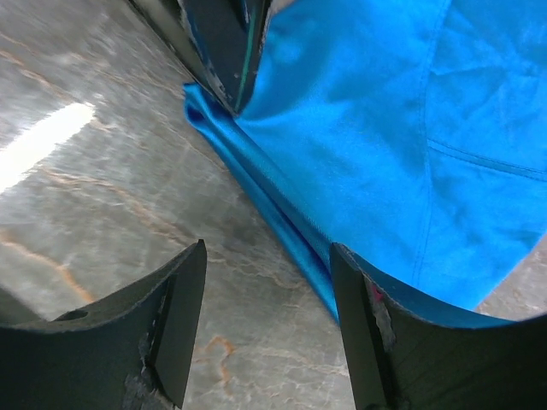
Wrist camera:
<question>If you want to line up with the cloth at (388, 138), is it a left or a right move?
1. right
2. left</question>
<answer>1. right</answer>
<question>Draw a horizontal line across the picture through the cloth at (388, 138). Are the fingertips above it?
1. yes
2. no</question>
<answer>2. no</answer>
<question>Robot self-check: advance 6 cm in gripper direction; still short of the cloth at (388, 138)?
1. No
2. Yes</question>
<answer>2. Yes</answer>
